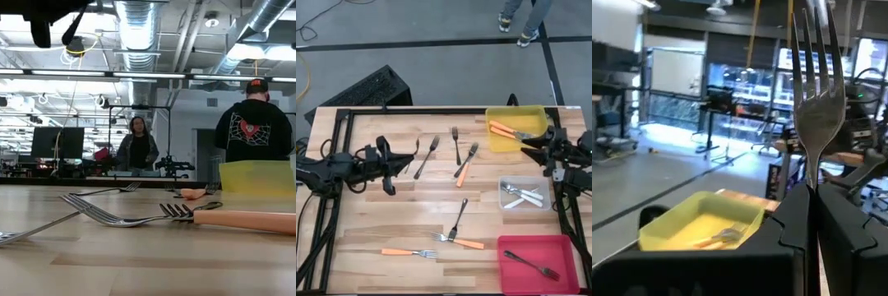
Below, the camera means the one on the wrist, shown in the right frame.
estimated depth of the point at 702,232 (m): 0.65
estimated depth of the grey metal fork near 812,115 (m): 0.12
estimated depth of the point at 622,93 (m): 4.19
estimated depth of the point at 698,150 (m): 4.61
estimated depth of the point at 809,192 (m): 0.09
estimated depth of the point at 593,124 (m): 3.57
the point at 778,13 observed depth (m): 4.41
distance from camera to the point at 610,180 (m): 3.14
